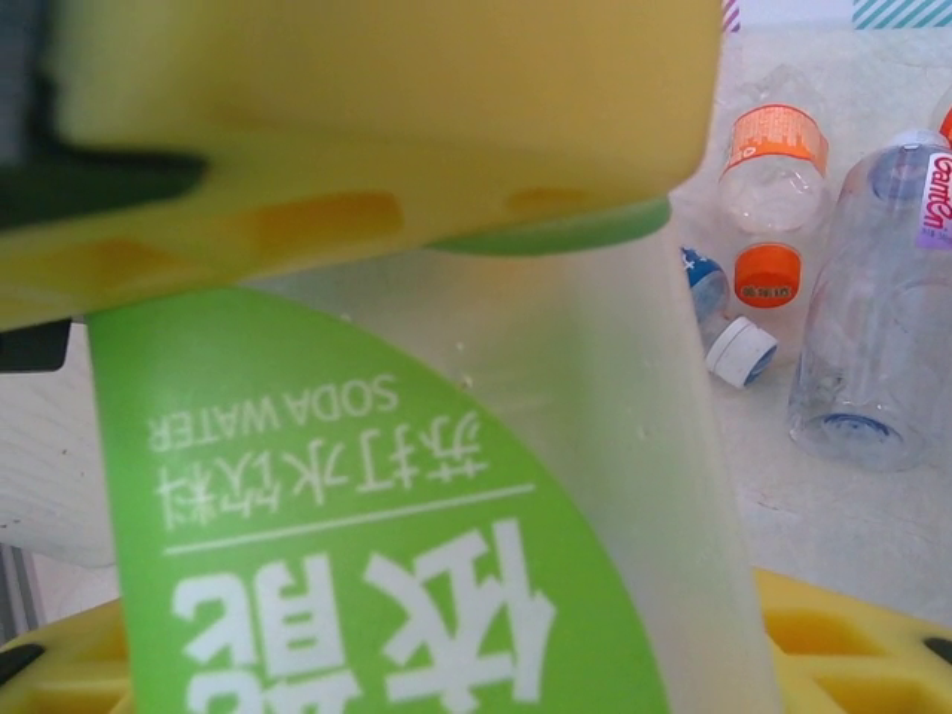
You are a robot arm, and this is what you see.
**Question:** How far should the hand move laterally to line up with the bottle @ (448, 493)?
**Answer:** Left by 0.3 cm.

